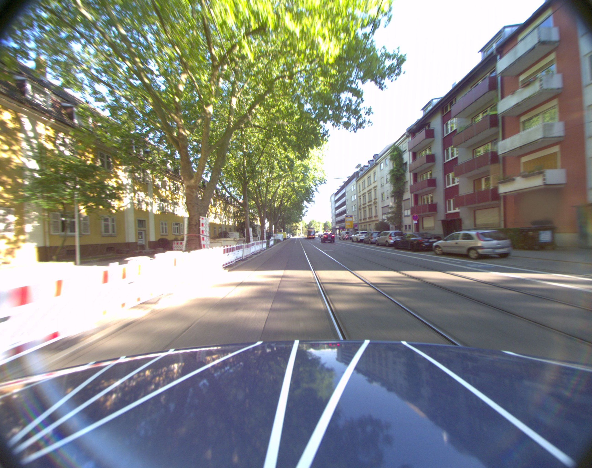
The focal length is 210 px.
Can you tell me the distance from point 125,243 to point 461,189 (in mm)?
33225

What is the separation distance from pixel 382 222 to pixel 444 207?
15702 millimetres

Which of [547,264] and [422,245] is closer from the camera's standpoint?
[547,264]

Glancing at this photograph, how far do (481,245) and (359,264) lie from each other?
5.63 metres

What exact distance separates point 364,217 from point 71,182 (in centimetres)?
4668

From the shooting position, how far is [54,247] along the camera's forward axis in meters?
14.6

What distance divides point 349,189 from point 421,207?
1479 inches

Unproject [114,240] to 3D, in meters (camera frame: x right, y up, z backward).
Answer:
(-16.97, -0.38, -19.30)

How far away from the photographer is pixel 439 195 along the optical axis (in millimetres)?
23312

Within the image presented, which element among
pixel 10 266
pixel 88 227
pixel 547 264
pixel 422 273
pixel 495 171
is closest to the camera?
pixel 422 273

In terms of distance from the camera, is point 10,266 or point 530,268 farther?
point 10,266

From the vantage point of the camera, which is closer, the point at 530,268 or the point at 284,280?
the point at 284,280

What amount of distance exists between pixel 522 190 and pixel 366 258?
1072 cm

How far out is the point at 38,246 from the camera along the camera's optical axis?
1365 cm

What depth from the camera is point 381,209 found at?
38299 millimetres

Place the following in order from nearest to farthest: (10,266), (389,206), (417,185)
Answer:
(10,266), (417,185), (389,206)

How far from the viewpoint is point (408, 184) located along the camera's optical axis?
95.0 feet

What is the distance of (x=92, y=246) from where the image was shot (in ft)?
56.4

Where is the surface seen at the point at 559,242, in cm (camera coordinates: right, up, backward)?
(1560, -35, -1236)

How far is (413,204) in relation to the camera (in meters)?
27.7

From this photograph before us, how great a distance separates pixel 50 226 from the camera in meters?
14.3

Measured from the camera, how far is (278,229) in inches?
2617

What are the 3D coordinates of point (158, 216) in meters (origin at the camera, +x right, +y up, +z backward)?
(-17.06, 2.49, -25.61)
